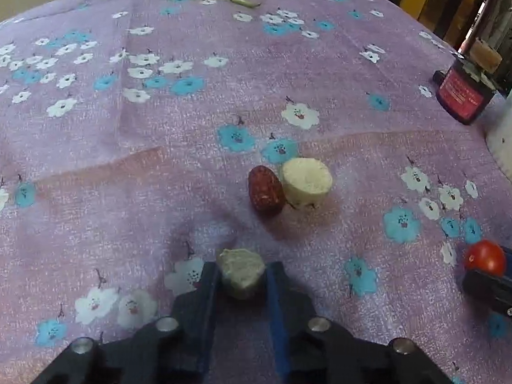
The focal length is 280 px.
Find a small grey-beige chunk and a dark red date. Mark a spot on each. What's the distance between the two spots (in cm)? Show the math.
Small grey-beige chunk: pixel (241, 271), depth: about 11.6 cm
Dark red date: pixel (266, 189), depth: about 13.4 cm
Gap across the image: about 3.7 cm
Depth gap = 13.4 - 11.6 = 1.8 cm
Straight-line distance = sqrt(gap across the image^2 + depth gap^2) = sqrt(3.7^2 + 1.8^2) = 4.1 cm
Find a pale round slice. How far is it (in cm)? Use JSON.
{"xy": [306, 181], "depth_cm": 13.9}
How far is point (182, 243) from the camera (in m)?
0.131
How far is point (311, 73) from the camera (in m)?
0.221
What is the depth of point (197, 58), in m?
0.219
